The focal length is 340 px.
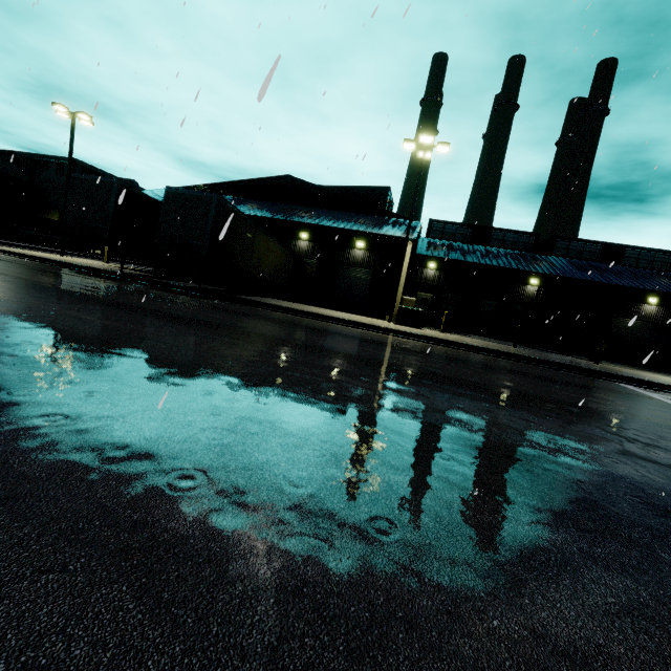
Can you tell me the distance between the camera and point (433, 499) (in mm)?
2445

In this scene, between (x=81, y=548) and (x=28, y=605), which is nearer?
(x=28, y=605)

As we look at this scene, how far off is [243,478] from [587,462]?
12.4ft

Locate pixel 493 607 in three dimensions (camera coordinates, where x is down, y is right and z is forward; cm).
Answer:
(131, 76, 161)

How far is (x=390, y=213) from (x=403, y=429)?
26721mm

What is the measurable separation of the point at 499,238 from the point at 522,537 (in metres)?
37.4

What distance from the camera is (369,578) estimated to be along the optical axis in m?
1.65

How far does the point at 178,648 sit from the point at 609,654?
1817mm

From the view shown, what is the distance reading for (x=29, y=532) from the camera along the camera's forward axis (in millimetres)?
1550

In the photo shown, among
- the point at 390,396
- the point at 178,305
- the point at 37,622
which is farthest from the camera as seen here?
the point at 178,305

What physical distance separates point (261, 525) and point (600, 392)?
10.7 metres

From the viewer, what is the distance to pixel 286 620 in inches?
53.8

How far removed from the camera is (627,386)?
12.1 metres

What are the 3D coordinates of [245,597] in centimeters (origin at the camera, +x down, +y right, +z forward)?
(112, -38, 143)

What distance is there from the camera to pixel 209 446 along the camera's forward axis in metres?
2.60

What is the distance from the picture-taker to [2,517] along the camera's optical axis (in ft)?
5.25

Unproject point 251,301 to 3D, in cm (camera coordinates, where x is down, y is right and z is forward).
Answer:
(-164, -406, 1612)

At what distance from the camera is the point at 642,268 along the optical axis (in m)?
31.6

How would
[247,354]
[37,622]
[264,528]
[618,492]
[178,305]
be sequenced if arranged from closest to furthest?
[37,622], [264,528], [618,492], [247,354], [178,305]

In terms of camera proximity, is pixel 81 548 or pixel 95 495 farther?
pixel 95 495

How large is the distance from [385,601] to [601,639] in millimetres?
1019

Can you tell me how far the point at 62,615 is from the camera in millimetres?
1228

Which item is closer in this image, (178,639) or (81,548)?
(178,639)
